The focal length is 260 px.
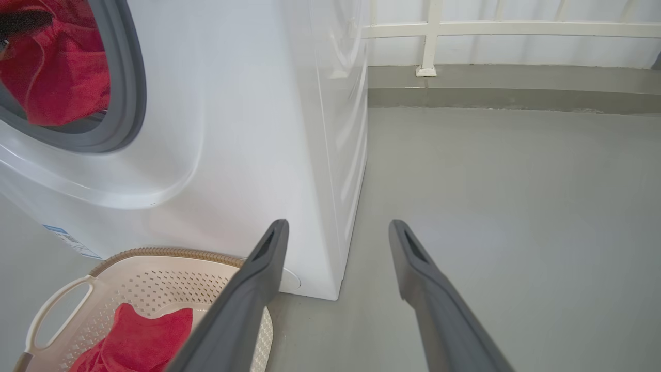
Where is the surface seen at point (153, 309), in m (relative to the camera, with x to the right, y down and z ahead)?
(-0.323, 0.188, 0.460)

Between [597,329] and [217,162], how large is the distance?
23.90 inches

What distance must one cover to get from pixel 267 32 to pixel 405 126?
0.79m

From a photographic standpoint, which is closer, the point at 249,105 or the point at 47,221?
the point at 249,105

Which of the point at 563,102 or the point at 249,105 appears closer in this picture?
the point at 249,105

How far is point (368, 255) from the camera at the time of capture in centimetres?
52.5

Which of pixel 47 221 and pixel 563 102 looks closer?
pixel 47 221

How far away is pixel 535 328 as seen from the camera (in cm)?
39.6

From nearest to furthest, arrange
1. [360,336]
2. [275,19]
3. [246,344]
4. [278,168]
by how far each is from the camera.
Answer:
[246,344] < [275,19] < [278,168] < [360,336]

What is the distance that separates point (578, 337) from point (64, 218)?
0.89m

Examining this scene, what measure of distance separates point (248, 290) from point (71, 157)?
430 mm

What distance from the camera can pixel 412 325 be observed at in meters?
0.42

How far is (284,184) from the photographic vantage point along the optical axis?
0.25 m

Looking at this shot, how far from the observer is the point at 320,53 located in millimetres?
224

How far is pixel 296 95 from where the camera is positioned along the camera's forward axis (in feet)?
0.62

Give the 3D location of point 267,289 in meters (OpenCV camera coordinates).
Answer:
(-0.020, 0.027, 0.081)

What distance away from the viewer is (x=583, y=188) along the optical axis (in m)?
0.59

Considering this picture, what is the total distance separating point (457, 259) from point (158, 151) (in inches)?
20.61

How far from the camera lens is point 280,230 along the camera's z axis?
97mm

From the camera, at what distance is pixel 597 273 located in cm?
44.5

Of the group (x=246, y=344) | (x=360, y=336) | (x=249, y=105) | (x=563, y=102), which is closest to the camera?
(x=246, y=344)

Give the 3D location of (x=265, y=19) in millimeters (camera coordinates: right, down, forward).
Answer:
(-39, -116, 155)

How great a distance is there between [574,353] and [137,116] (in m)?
0.66
